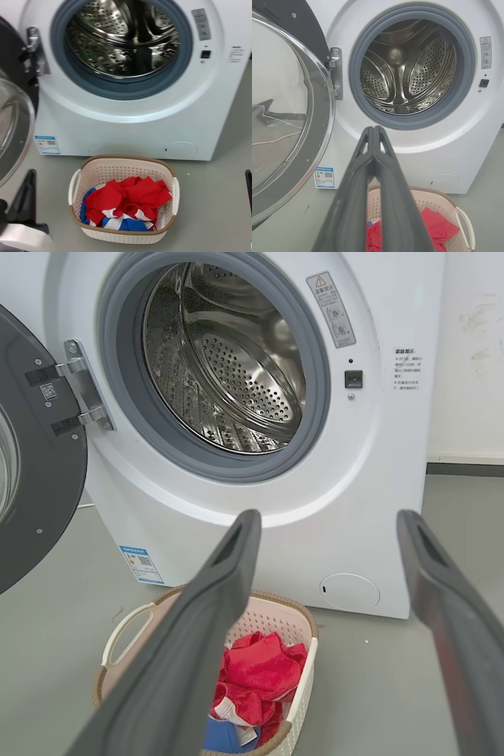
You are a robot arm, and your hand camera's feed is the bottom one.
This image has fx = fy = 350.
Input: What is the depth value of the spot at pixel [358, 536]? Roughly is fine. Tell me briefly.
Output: 54 centimetres, roughly.
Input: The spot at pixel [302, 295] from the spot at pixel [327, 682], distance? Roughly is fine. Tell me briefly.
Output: roughly 60 centimetres
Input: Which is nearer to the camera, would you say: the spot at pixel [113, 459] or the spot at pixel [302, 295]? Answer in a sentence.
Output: The spot at pixel [302, 295] is the nearer one.
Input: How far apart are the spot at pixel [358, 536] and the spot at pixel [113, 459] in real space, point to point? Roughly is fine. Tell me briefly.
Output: Roughly 44 centimetres.
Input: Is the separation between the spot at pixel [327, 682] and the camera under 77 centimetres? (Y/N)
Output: Y.
